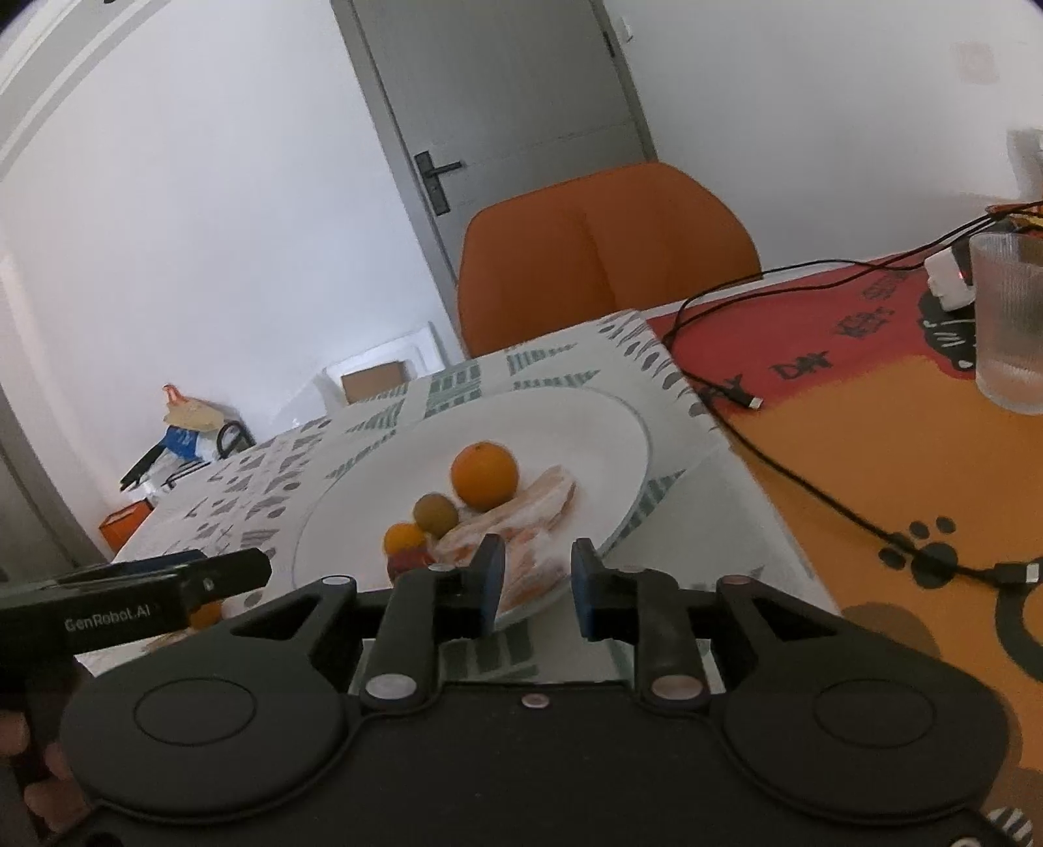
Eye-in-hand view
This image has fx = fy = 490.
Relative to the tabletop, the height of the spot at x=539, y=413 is 0.031m.
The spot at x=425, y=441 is 0.030m above the tabletop.
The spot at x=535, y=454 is 0.017m above the tabletop.
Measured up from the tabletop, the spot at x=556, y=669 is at 0.000m.
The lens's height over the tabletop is 0.174m.
